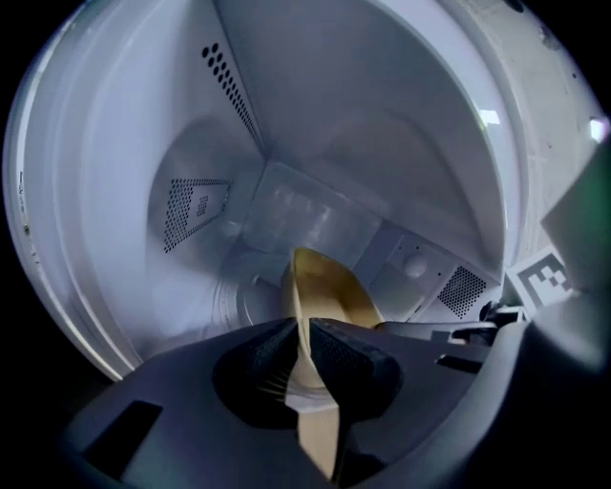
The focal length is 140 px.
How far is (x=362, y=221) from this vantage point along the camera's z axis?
1.001 ft

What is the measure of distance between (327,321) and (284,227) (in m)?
0.219

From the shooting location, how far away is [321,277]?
214 millimetres

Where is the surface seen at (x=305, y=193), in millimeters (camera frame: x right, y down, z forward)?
(0, -100, 267)

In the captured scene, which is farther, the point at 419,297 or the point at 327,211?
the point at 327,211

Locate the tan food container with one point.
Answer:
[328,292]

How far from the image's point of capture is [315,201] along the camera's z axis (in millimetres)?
276

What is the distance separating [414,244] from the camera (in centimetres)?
22.0

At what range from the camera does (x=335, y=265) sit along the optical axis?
0.212 metres

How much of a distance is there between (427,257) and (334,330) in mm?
213

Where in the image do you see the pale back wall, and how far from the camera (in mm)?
[306, 215], 286 mm

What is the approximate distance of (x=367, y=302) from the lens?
16.8 cm

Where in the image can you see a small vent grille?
(196, 206)

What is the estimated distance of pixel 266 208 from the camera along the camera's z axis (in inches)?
10.54

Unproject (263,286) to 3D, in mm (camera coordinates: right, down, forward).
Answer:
(-66, 66, 223)

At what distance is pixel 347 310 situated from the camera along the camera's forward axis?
184 mm

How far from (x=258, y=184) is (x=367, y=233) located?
0.836 ft

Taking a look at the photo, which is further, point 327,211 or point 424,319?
point 327,211

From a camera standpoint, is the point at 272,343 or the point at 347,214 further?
the point at 347,214

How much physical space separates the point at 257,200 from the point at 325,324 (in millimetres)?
241
